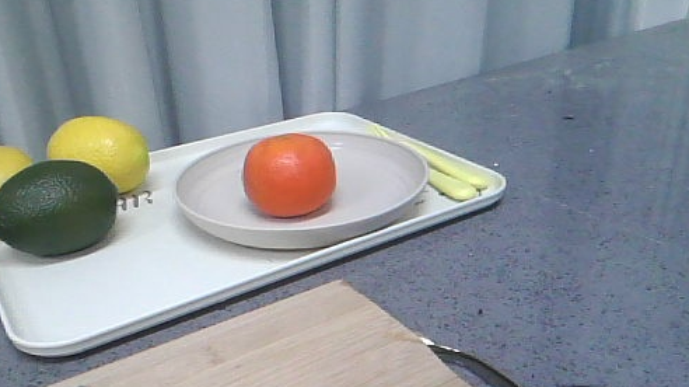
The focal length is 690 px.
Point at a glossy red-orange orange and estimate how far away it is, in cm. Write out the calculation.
Position in the image: (287, 167)
Opposite edges: (242, 175), (335, 175)
Size in pixels = 335 − 242 = 93 px
Physical size ≈ 6.8 cm
Distance from the camera = focal length × physical size / size in pixels = 690 × 6.8 / 93 = 50.5 cm
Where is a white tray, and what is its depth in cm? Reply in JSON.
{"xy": [160, 269], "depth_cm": 46.7}
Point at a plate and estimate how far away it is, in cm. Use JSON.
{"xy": [381, 177], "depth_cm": 59.3}
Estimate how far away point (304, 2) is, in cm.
69.7
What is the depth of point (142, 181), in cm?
57.2
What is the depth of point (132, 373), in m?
0.35
